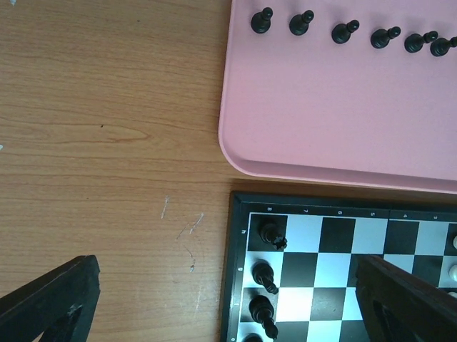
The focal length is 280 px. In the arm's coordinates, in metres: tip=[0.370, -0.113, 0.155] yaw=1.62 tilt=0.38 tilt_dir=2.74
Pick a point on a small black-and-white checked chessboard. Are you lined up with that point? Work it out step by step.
Small black-and-white checked chessboard: pixel (325, 231)
Spot straight below the gripper: (198, 198)
Gap right in the image ≈ 0.107 m
Gap up in the image ≈ -0.029 m
Image right, in the arm's axes = (cos(yaw), sin(yaw)) = (cos(1.62), sin(1.62)) = (-0.049, 0.999)
Image up, in the arm's axes = (-sin(yaw), cos(yaw)) = (-0.999, -0.049)
Move = gap right * image right + gap up * image up = 0.107 * (-0.049, 0.999) + (-0.029) * (-0.999, -0.049) = (0.024, 0.108) m
Target = tip + move = (0.370, -0.113) + (0.024, 0.108) = (0.394, -0.005) m
Length of the move = sqrt(0.024^2 + 0.108^2) = 0.111 m
Lined up (within 0.02 m)? 0.111 >= 0.02, so no
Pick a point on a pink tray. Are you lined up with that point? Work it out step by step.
Pink tray: pixel (318, 110)
Spot straight below the gripper: (198, 198)
Gap right in the image ≈ 0.103 m
Gap up in the image ≈ 0.075 m
Image right, in the arm's axes = (cos(yaw), sin(yaw)) = (cos(1.62), sin(1.62)) = (-0.049, 0.999)
Image up, in the arm's axes = (-sin(yaw), cos(yaw)) = (-0.999, -0.049)
Move = gap right * image right + gap up * image up = 0.103 * (-0.049, 0.999) + 0.075 * (-0.999, -0.049) = (-0.080, 0.099) m
Target = tip + move = (0.370, -0.113) + (-0.080, 0.099) = (0.290, -0.014) m
Length of the move = sqrt((-0.080)^2 + 0.099^2) = 0.127 m
Lined up (within 0.02 m)? 0.127 >= 0.02, so no
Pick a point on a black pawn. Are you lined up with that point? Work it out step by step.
Black pawn: pixel (260, 23)
Spot straight below the gripper: (198, 198)
Gap right in the image ≈ 0.049 m
Gap up in the image ≈ 0.140 m
Image right, in the arm's axes = (cos(yaw), sin(yaw)) = (cos(1.62), sin(1.62)) = (-0.049, 0.999)
Image up, in the arm's axes = (-sin(yaw), cos(yaw)) = (-0.999, -0.049)
Move = gap right * image right + gap up * image up = 0.049 * (-0.049, 0.999) + 0.140 * (-0.999, -0.049) = (-0.142, 0.042) m
Target = tip + move = (0.370, -0.113) + (-0.142, 0.042) = (0.228, -0.071) m
Length of the move = sqrt((-0.142)^2 + 0.042^2) = 0.148 m
Lined up (within 0.02 m)? 0.148 >= 0.02, so no
